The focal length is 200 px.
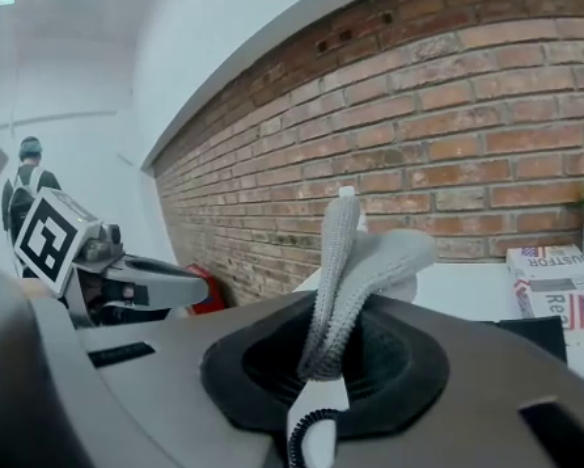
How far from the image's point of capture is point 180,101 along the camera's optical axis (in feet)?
2.514

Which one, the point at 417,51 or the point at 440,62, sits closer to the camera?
the point at 440,62

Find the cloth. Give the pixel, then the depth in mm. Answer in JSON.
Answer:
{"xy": [358, 260], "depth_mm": 102}

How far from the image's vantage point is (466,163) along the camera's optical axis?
0.297 m

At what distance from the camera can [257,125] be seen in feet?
2.216

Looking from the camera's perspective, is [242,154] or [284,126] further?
[242,154]

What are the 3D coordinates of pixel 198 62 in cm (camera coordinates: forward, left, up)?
(57.8, 40.3, 63.6)

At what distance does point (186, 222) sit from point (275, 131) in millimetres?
1263

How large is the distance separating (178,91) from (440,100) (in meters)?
1.063

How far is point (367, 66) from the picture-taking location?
350mm

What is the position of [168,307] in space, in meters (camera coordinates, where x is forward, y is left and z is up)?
(0.198, 0.130, -0.079)

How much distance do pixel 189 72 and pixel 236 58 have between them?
325mm

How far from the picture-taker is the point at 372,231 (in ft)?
1.692

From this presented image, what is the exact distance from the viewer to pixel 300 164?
60.1 cm

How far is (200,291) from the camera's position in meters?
0.217

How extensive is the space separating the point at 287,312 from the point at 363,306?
0.033m

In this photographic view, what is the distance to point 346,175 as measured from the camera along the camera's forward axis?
0.507 metres

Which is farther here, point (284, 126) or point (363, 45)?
point (284, 126)
